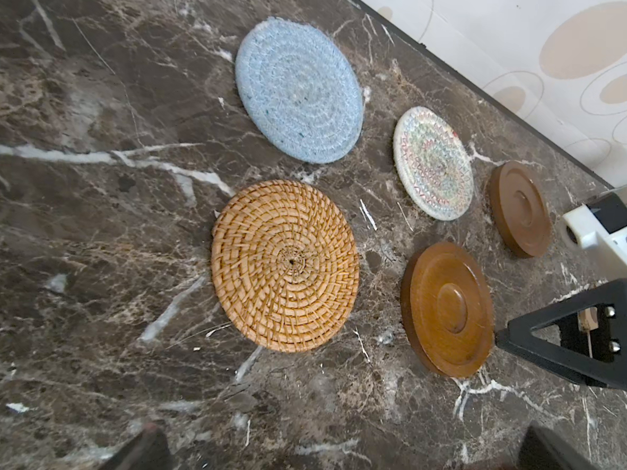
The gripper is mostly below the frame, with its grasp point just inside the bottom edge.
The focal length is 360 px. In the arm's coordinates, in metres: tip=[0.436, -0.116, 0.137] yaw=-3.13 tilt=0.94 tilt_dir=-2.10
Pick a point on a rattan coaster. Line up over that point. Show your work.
Rattan coaster: at (285, 254)
Where the gripper would land: (207, 410)
Offset right in the image ≈ 0.038 m
Offset up in the image ≈ 0.086 m
Image right, in the arm's axes = (cos(yaw), sin(yaw)) = (cos(-3.13), sin(-3.13)) = (-1.000, -0.012)
Image up, in the arm's axes = (-sin(yaw), cos(yaw)) = (0.012, -1.000)
Move = offset right × image right + offset up × image up = 0.038 × (-1.000, -0.012) + 0.086 × (0.012, -1.000) = (-0.037, -0.086) m
Target = tip + move = (0.436, -0.116) + (-0.037, -0.086) = (0.399, -0.202) m
Distance to move = √((-0.037)² + (-0.086)²) = 0.094 m
Lined up to begin with (within 0.02 m)? 0.094 ≥ 0.02, so no
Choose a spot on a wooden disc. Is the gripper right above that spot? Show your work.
Wooden disc: at (444, 292)
Where the gripper would land: (207, 410)
Offset right in the image ≈ 0.192 m
Offset up in the image ≈ 0.078 m
Image right, in the arm's axes = (cos(yaw), sin(yaw)) = (cos(-3.13), sin(-3.13)) = (-1.000, -0.012)
Image up, in the arm's axes = (-sin(yaw), cos(yaw)) = (0.012, -1.000)
Move = offset right × image right + offset up × image up = 0.192 × (-1.000, -0.012) + 0.078 × (0.012, -1.000) = (-0.191, -0.080) m
Target = tip + move = (0.436, -0.116) + (-0.191, -0.080) = (0.245, -0.196) m
Distance to move = √((-0.191)² + (-0.080)²) = 0.207 m
Lined up (within 0.02 m)? 0.207 ≥ 0.02, so no
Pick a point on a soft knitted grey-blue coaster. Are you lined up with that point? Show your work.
Soft knitted grey-blue coaster: at (299, 90)
Where the gripper would land: (207, 410)
Offset right in the image ≈ 0.041 m
Offset up in the image ≈ 0.203 m
Image right, in the arm's axes = (cos(yaw), sin(yaw)) = (cos(-3.13), sin(-3.13)) = (-1.000, -0.012)
Image up, in the arm's axes = (-sin(yaw), cos(yaw)) = (0.012, -1.000)
Move = offset right × image right + offset up × image up = 0.041 × (-1.000, -0.012) + 0.203 × (0.012, -1.000) = (-0.039, -0.203) m
Target = tip + move = (0.436, -0.116) + (-0.039, -0.203) = (0.397, -0.319) m
Distance to move = √((-0.039)² + (-0.203)²) = 0.207 m
Lined up (within 0.02 m)? 0.207 ≥ 0.02, so no
